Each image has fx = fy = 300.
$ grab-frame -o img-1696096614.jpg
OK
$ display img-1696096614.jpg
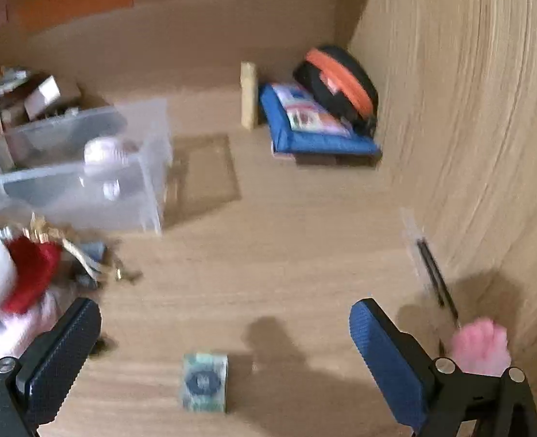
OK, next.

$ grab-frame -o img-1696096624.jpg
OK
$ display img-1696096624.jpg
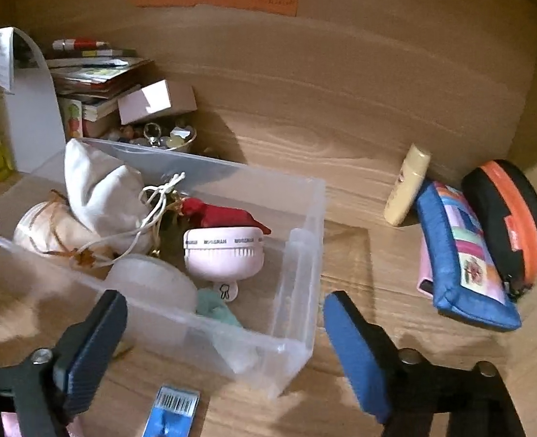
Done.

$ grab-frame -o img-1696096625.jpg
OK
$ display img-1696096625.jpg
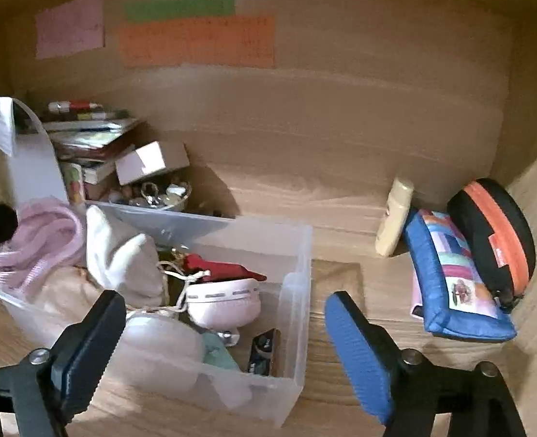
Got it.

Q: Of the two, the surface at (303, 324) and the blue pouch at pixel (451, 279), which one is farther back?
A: The blue pouch at pixel (451, 279).
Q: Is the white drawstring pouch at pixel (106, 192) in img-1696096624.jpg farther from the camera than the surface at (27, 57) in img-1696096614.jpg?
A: No.
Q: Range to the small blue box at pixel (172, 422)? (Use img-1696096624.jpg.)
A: 14.5 cm.
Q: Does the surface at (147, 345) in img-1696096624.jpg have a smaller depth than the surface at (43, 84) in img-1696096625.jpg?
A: Yes.
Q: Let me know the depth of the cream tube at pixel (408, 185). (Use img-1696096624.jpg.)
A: 31.8 cm.
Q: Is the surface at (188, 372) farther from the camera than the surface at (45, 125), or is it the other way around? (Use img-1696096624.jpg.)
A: The surface at (45, 125).
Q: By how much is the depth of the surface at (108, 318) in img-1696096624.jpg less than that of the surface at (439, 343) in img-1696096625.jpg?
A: 17.2 cm.
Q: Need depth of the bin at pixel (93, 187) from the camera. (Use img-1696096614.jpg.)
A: 21.3 cm.
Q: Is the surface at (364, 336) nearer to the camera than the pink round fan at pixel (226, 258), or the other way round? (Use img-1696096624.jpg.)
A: The surface at (364, 336).
